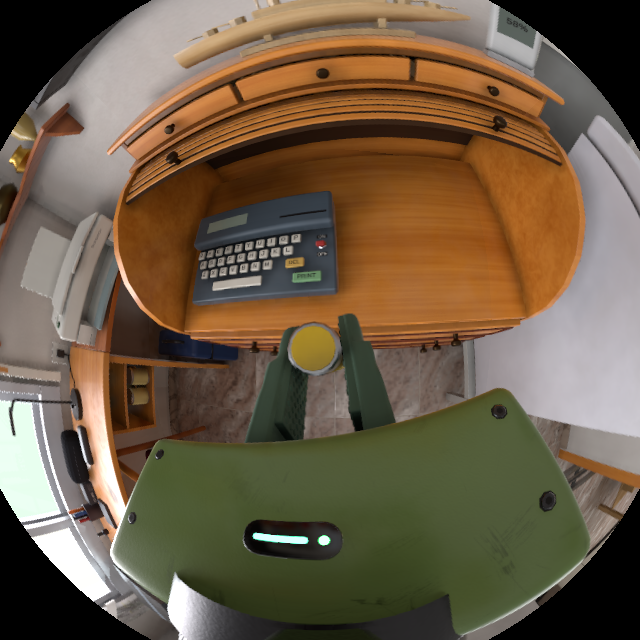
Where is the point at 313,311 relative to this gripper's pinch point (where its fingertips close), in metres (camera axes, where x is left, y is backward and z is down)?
(0.012, -0.199, -0.016)

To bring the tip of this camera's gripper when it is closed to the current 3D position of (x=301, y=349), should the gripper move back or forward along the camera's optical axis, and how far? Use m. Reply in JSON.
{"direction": "back", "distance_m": 0.053}

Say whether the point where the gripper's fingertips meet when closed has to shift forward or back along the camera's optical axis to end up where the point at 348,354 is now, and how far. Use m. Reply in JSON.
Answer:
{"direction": "back", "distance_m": 0.054}

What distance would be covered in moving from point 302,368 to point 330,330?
20 mm

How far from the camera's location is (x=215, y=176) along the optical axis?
0.459m

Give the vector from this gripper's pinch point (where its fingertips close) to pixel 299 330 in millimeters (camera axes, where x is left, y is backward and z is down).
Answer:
(11, 50, 2)

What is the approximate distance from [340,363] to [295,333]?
0.027 metres

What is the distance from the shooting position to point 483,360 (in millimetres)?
609

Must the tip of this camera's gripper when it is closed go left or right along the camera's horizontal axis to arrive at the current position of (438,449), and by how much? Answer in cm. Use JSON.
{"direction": "right", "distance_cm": 2.2}

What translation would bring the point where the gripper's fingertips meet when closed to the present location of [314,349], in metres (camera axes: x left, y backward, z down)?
(0.004, 0.054, 0.010)

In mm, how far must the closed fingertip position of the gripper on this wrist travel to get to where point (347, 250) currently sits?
247

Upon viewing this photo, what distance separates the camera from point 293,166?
1.404 feet

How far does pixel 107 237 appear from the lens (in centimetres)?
40.8

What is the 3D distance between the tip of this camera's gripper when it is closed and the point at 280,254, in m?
0.242

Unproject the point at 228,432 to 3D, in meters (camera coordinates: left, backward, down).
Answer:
(0.517, -1.044, 0.636)

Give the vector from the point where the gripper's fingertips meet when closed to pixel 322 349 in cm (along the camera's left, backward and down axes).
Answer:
(0.1, 5.5, 1.0)

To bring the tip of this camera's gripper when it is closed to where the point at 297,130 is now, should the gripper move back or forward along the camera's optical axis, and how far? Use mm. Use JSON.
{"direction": "forward", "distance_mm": 23}

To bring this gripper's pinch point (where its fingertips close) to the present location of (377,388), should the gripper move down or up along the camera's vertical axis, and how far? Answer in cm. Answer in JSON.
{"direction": "down", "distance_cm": 2.0}

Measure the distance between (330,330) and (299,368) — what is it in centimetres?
2.1

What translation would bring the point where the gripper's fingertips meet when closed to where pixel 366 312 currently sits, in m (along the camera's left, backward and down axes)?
(-0.069, -0.184, -0.014)
